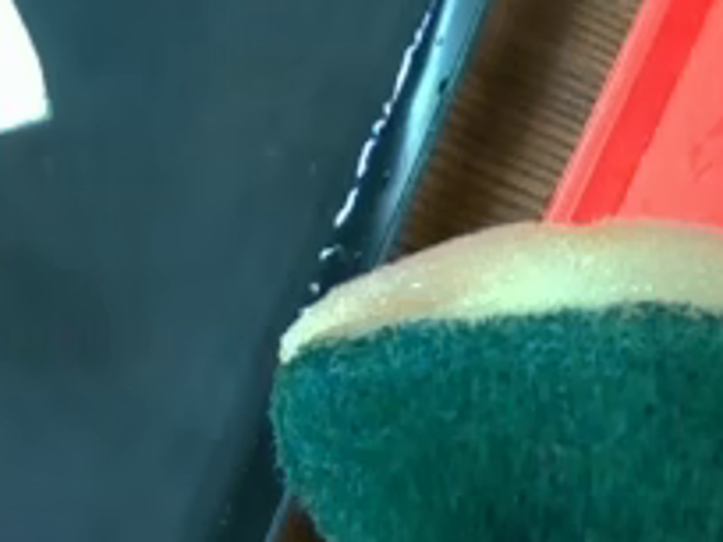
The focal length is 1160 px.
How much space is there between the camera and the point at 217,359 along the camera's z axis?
20.4 cm

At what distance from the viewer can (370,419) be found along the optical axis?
0.072 meters

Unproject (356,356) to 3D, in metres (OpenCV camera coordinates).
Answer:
(0.000, 0.005, 0.071)

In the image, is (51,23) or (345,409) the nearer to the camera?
(345,409)

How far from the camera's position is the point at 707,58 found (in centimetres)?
20.1

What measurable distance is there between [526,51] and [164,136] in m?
0.062

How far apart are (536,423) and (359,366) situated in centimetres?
1.1

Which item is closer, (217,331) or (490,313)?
(490,313)

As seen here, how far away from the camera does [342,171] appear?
20.1 centimetres

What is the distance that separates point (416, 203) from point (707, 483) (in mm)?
138

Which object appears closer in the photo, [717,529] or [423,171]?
[717,529]

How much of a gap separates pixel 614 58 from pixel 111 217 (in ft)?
0.292

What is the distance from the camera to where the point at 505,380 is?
0.226 ft

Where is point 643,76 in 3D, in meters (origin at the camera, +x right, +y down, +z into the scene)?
(0.047, -0.033, 0.190)

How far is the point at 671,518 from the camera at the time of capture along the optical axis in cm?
6.9

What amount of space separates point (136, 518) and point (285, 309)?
1.69 inches

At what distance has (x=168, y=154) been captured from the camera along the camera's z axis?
20.2 centimetres

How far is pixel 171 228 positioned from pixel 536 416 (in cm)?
14.1

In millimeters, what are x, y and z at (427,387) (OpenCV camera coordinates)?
(4, 7, 70)

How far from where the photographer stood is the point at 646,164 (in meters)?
0.202

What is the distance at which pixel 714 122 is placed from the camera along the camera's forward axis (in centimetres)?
20.1
